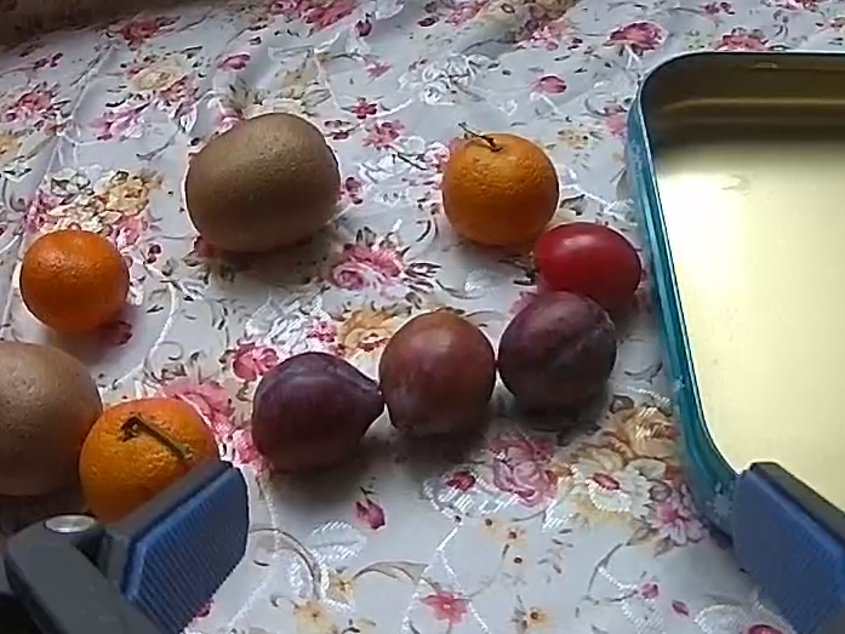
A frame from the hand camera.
> One person says the kiwi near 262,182 is left of the red tomato near 586,258 in the camera view; another says right. Which word did the correct person use: right or left?
1) left 2) right
1
> Which side of the red tomato near 586,258, left or right in the image, would need padding to protect it from a sideways knock against the kiwi?
1) left 2) right
1
> Taking image rows numbered from the top, is the row of the kiwi minus the row of the plum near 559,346 positive or negative?
1) negative 2) positive
1
> Which way should the plum be pushed to move it toward the middle of the photo, right or left?
1) right 2) left
2
> Trimming the image upward from its lower edge, which of the plum or the kiwi is the last to be trimmed off?
1) the kiwi 2) the plum
1
